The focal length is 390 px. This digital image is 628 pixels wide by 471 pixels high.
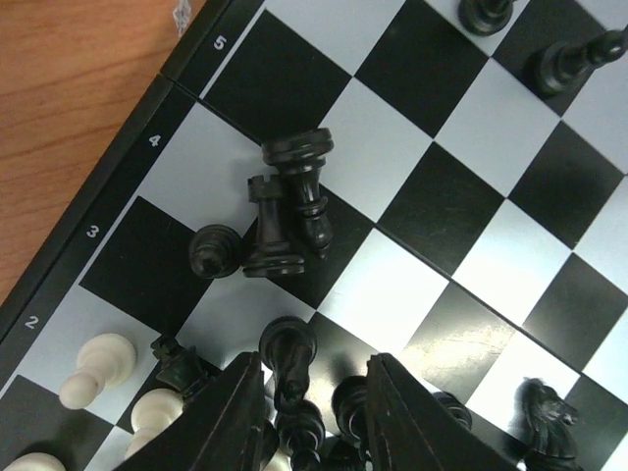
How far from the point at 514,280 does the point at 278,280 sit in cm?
7.9

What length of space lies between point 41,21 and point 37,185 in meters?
0.050

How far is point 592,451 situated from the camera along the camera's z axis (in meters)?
0.140

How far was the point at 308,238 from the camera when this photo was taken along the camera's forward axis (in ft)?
0.358

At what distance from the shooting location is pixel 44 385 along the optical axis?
0.367ft

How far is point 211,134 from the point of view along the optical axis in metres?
0.111

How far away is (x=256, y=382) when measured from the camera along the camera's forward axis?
0.092 metres

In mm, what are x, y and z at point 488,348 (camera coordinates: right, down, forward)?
(60, 38, 129)

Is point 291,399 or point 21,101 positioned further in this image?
point 21,101

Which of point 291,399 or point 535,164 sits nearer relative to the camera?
point 291,399

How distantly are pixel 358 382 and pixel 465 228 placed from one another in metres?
0.061

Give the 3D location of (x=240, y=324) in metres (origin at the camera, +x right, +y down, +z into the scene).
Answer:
(-0.021, 0.027, 0.117)

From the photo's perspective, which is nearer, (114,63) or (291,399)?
(291,399)

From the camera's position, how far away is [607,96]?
125 mm

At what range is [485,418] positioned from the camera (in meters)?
0.132

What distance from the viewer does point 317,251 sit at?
0.113 metres

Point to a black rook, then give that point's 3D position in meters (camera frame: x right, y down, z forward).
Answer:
(267, 231), at (-0.012, -0.002, 0.105)

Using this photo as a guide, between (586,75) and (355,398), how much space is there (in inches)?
5.04
